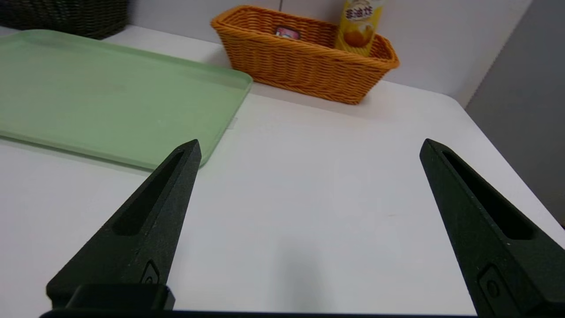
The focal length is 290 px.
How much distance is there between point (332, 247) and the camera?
24.5 cm

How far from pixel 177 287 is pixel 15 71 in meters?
0.394

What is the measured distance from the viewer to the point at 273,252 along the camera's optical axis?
231 millimetres

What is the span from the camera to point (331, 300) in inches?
8.14

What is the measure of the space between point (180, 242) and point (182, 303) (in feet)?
0.161

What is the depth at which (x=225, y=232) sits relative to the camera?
0.783ft

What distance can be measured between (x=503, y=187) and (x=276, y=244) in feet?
1.050

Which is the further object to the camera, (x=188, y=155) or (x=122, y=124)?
(x=122, y=124)

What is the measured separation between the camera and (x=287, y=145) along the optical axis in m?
0.357

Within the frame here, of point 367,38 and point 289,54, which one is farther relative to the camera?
point 367,38

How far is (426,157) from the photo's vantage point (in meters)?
0.114

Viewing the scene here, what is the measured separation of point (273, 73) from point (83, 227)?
345mm

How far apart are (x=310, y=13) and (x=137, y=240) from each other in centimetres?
58.7

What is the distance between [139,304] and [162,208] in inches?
1.20

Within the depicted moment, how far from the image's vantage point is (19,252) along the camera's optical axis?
196mm

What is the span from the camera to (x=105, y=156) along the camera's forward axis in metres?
0.279

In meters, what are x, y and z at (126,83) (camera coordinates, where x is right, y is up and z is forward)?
(-0.225, 0.111, 0.406)

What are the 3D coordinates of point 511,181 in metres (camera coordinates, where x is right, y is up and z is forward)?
(0.304, -0.027, 0.380)

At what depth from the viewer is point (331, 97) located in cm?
48.0

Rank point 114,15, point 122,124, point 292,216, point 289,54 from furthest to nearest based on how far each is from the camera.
1. point 114,15
2. point 289,54
3. point 122,124
4. point 292,216

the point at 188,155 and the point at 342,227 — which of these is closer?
the point at 188,155

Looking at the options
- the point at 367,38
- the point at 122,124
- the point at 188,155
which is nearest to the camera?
the point at 188,155

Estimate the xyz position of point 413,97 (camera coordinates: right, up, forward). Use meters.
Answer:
(0.255, 0.125, 0.565)
